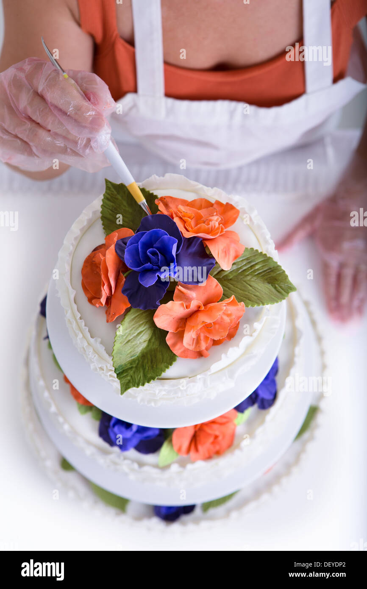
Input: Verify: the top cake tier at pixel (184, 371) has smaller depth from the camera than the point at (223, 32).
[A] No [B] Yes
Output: B
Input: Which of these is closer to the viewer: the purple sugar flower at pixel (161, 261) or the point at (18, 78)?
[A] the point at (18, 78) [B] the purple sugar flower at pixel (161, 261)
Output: B
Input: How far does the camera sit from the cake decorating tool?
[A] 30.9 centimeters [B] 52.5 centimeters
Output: B
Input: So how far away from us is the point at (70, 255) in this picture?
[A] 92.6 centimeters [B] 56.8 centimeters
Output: B
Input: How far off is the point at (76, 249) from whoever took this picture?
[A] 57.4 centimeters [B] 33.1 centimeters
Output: A
